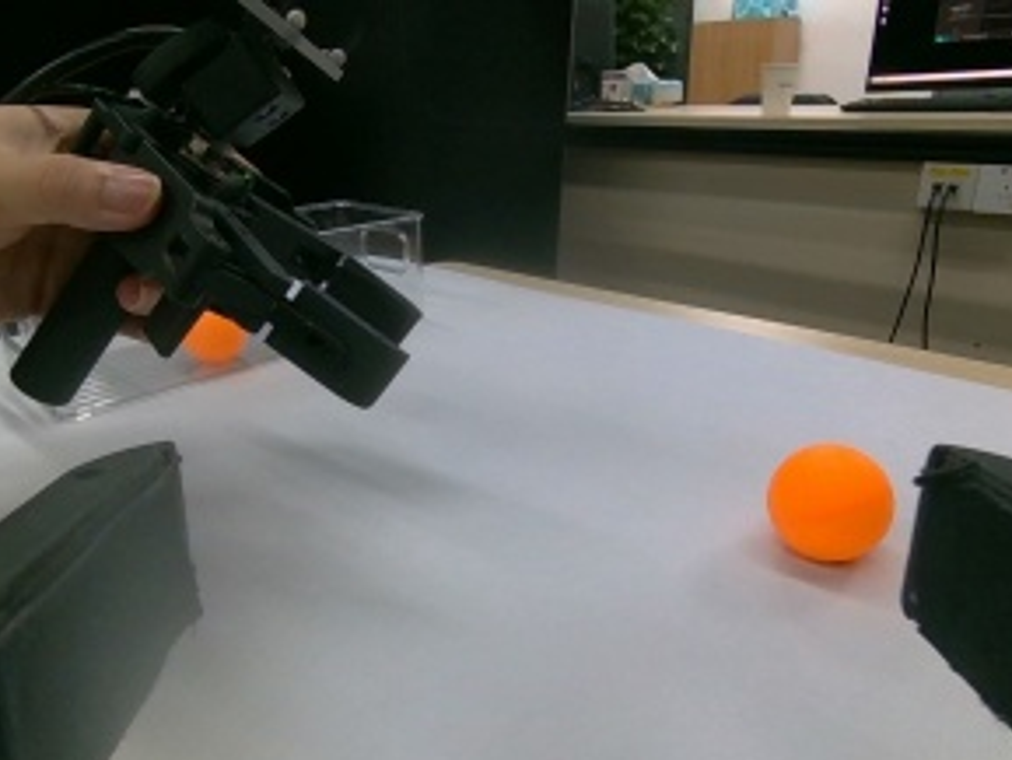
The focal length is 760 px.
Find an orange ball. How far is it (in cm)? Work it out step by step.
Pixel: (828, 499)
Edges: (805, 451), (857, 554)
Span in pixels = √((857 − 805)² + (554 − 451)²) = 115 px
Physical span ≈ 3.7 cm
Distance from the camera = focal length × physical span / span in pixels = 760 × 3.7 / 115 = 24.5 cm
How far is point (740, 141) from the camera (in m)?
1.569
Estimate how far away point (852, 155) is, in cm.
143.1
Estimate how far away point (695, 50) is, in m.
2.011
